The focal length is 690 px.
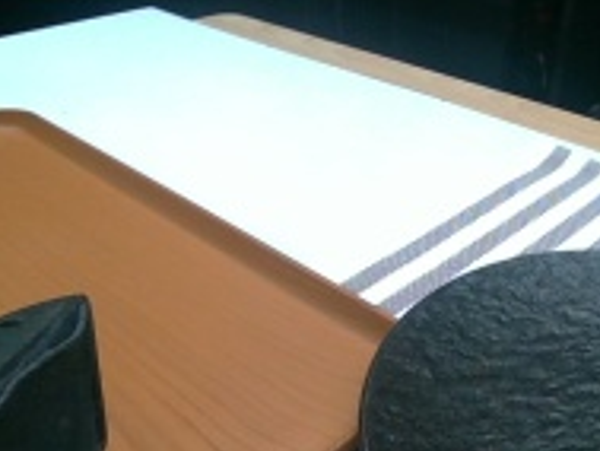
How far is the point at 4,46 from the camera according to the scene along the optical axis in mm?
661

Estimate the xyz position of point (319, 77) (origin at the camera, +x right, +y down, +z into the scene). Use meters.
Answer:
(0.017, -0.119, 0.571)

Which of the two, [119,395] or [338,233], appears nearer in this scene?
[119,395]

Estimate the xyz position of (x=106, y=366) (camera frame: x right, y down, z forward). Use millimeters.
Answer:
(-76, 56, 275)

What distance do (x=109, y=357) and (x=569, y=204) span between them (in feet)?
0.839

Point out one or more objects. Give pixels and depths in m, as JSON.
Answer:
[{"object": "plate", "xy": [595, 433], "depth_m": 0.224}]

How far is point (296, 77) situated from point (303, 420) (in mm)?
378

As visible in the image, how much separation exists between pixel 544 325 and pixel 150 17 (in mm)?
597

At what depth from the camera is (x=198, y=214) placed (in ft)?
1.172

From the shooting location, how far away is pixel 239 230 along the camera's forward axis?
33.8cm

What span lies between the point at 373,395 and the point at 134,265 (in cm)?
15.7

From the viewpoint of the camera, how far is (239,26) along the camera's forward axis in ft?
2.530

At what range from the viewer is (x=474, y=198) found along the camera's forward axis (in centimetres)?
38.6

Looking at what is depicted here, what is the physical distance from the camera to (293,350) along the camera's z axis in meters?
0.279

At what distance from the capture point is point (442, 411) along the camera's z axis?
8.91 inches

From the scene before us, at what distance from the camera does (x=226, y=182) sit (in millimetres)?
414

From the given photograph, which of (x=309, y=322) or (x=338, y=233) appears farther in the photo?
(x=338, y=233)

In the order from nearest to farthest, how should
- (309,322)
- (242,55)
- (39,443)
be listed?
(39,443) < (309,322) < (242,55)
